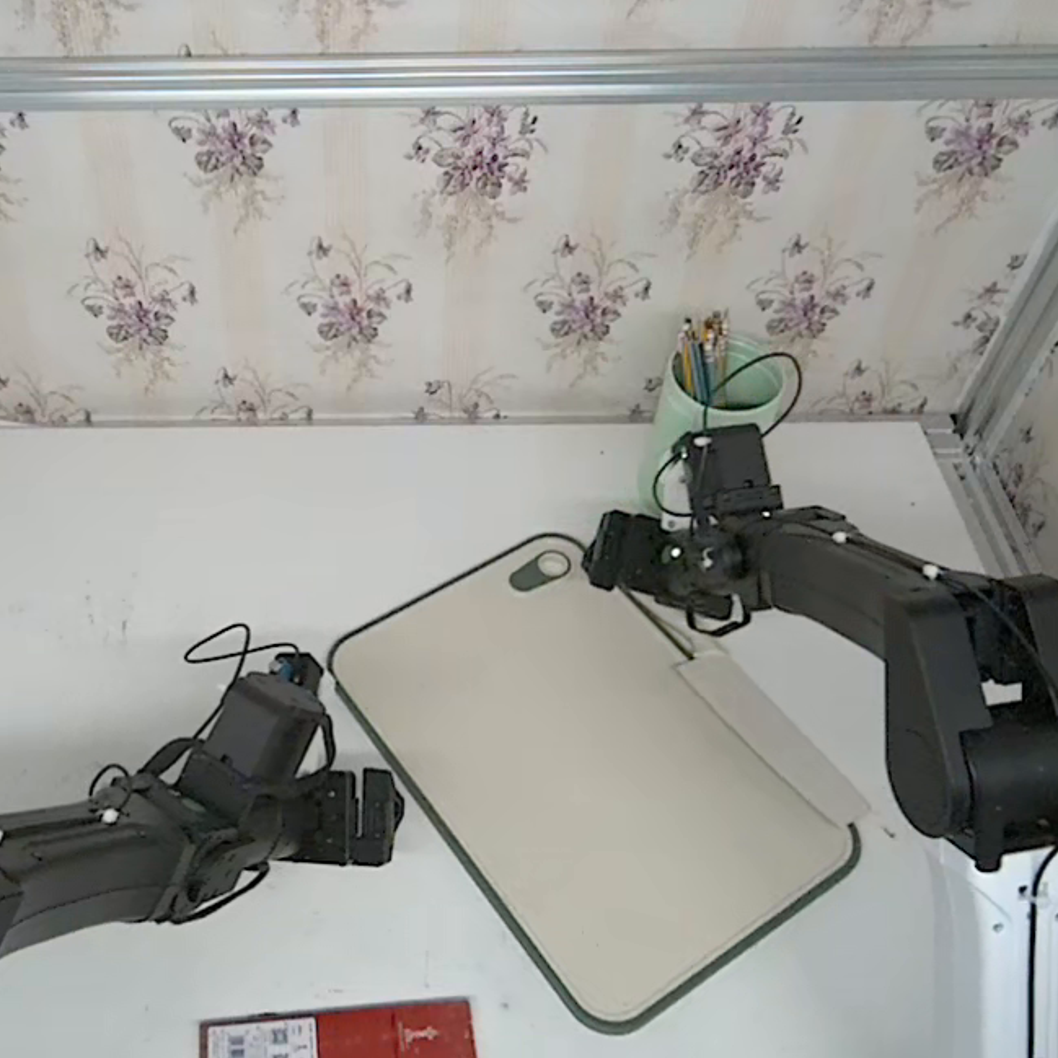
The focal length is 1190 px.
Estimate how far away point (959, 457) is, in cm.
124.9
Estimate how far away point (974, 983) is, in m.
0.62
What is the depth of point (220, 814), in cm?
73.1
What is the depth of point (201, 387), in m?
1.24
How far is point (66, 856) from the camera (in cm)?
56.1
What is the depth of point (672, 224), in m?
1.11
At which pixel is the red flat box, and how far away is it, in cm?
(307, 1045), 82.4 cm
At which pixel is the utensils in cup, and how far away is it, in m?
(703, 346), 1.049 m
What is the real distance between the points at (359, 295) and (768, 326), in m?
0.41
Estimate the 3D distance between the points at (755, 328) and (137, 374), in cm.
62.7
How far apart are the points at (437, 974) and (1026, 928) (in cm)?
40.8
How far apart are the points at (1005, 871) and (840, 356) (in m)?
0.73
